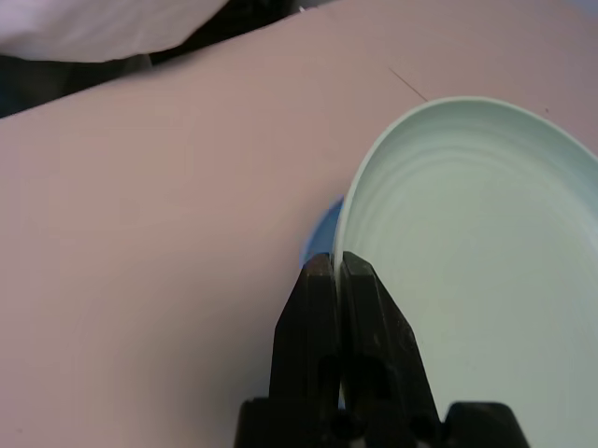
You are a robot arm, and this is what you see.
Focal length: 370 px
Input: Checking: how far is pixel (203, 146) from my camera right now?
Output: approx. 25.5 cm
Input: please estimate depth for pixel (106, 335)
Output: approx. 17.7 cm
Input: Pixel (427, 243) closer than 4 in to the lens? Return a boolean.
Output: false
